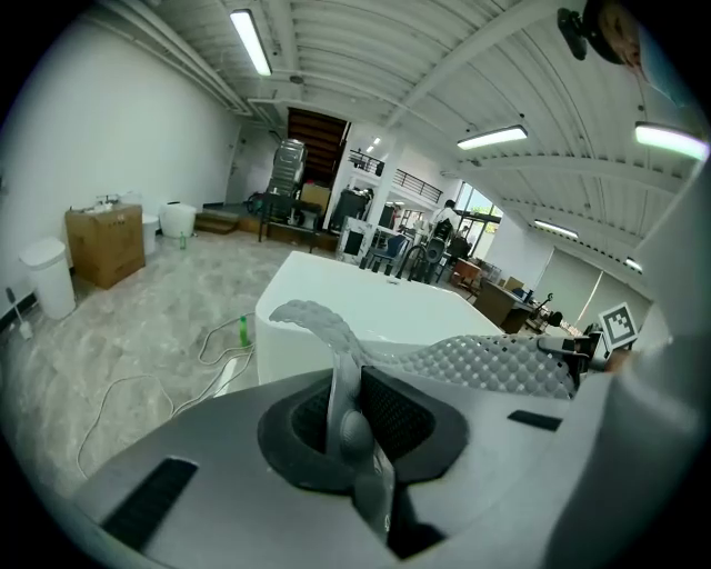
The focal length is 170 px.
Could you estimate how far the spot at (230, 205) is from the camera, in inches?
Roughly 142.4 in.
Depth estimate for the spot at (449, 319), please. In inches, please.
Roughly 34.6 in from the viewpoint.
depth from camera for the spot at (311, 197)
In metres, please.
2.897 m from the camera.
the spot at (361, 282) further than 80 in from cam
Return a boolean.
False
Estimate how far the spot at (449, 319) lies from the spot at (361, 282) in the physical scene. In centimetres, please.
It's about 55.4 cm.
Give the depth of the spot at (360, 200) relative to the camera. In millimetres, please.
3264 mm.
